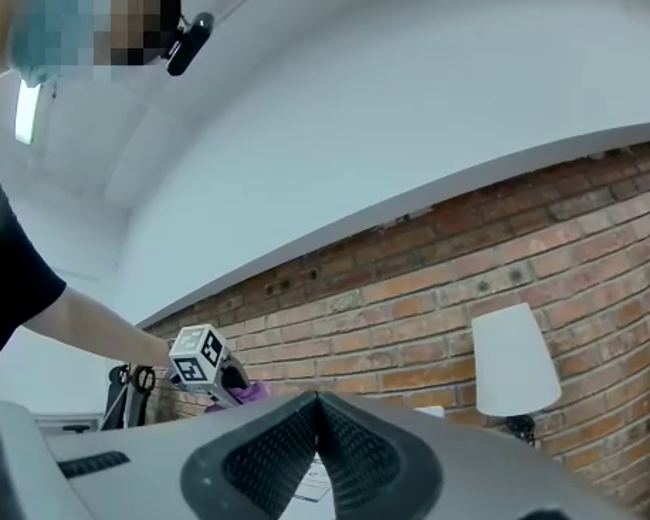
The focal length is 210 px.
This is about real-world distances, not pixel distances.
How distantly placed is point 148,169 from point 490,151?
2739 millimetres

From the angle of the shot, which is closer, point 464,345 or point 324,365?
point 464,345

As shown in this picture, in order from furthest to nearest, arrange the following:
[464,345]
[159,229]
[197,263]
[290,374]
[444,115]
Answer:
[159,229] > [197,263] > [290,374] > [444,115] > [464,345]

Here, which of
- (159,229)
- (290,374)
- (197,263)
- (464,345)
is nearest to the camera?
(464,345)

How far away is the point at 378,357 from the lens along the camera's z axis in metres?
0.512

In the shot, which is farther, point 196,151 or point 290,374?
point 196,151

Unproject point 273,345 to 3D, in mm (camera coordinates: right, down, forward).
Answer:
(-179, 294, 687)

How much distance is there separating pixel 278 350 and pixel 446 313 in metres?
0.523

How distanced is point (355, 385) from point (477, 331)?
0.339m

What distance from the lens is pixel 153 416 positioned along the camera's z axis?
1.009 m

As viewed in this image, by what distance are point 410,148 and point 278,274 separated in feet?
1.883

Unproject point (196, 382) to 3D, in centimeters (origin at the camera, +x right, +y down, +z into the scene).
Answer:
(-22.3, 20.8, 29.8)

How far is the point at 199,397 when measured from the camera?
80.8 cm

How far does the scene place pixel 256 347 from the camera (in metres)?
0.723

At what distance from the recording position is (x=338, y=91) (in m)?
0.724

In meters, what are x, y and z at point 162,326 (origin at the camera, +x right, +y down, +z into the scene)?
(-1.097, 0.419, 1.182)

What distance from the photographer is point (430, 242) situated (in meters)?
0.542

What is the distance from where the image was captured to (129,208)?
2165 mm

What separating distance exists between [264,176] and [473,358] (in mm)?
848

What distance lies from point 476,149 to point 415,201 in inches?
7.35

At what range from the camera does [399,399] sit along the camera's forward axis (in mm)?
448

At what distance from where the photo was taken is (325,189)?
588 millimetres

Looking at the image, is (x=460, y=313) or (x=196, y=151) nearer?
(x=460, y=313)
